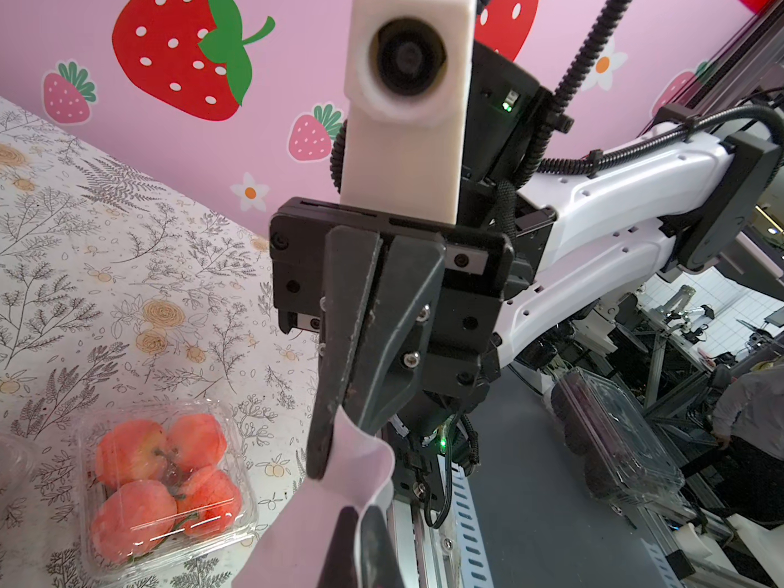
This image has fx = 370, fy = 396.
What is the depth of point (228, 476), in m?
0.257
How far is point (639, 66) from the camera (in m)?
0.499
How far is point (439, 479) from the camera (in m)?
0.382
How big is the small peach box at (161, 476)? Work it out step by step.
Actual span ≈ 11.1 cm
Edges: (152, 403), (173, 564)
Apparent span = √((173 − 152)² + (564 − 403)²) = 162 px
